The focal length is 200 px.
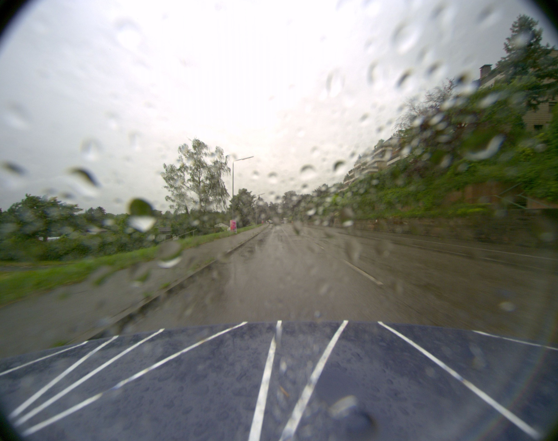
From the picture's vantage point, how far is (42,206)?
20.0 metres

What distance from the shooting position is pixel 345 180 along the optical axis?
2626 inches

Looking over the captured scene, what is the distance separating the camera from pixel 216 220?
101 ft

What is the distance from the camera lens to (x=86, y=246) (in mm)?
17622

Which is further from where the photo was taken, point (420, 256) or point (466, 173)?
point (466, 173)

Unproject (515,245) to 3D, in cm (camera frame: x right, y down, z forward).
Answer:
(956, 91, 795)

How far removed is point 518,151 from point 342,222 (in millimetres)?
18131

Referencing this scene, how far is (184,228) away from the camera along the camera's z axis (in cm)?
2542

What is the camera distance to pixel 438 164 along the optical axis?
548 inches

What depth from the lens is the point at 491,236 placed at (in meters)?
8.90

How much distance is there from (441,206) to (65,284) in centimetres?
1780

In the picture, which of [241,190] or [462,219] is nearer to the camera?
[462,219]

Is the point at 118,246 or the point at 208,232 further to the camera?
the point at 208,232

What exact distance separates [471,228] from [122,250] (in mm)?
24865

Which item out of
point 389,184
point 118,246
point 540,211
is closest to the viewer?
point 540,211

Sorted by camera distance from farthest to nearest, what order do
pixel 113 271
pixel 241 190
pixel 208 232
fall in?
1. pixel 241 190
2. pixel 208 232
3. pixel 113 271

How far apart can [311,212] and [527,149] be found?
3932cm

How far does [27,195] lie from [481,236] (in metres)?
36.7

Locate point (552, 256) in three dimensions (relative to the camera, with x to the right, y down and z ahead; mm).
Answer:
(10007, 1258, 7189)

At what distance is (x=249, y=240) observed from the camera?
1625cm

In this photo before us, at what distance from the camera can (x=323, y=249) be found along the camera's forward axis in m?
10.9

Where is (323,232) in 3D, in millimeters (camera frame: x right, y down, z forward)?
(5300, 1228, 23967)

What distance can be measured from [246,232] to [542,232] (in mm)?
22944
